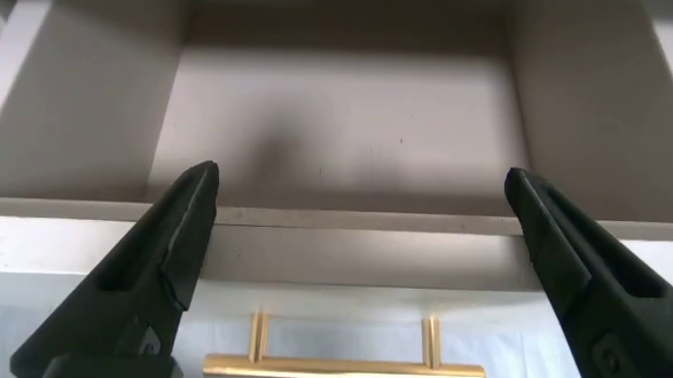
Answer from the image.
Operator: Pixel (589,174) or pixel (538,138): which one is farther away from the camera?
Robot: For pixel (589,174) versus pixel (538,138), the deeper object is pixel (538,138).
Operator: In this photo, does pixel (651,110) lie less than 100 mm from the point the shot was taken from? Reply YES or NO.
Robot: NO
Operator: How far into the scene is pixel (142,61), counting from the camera?
Robot: The depth of pixel (142,61) is 281 mm.
Operator: Find the distance between pixel (586,149) and the camera.
Robot: Pixel (586,149) has a depth from the camera of 235 mm.
Operator: Please determine how far apart pixel (651,110) and pixel (586,149) are.
Robot: The vector from pixel (651,110) to pixel (586,149) has a length of 47 mm.
Operator: Say the depth of pixel (569,150).
Robot: The camera is separated from pixel (569,150) by 251 mm.
Operator: Measure how far pixel (569,150) and pixel (538,138) are from each other.
Robot: A straight line from pixel (569,150) to pixel (538,138) would be 44 mm long.
Operator: How far off is pixel (142,61) from pixel (589,174)?
Robot: The actual distance between pixel (589,174) and pixel (142,61) is close to 317 mm.
